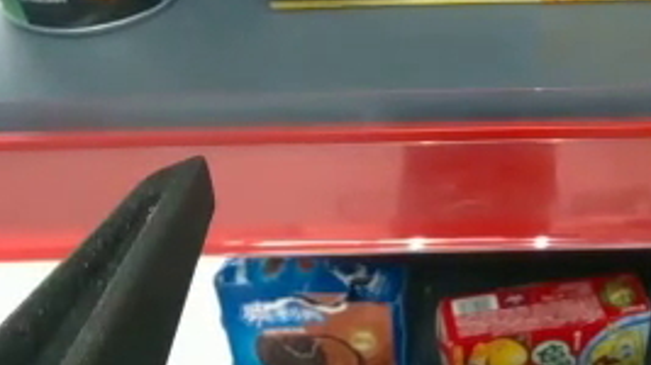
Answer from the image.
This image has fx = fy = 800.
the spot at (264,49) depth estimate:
0.28m
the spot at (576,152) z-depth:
0.24m
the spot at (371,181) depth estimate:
0.25m
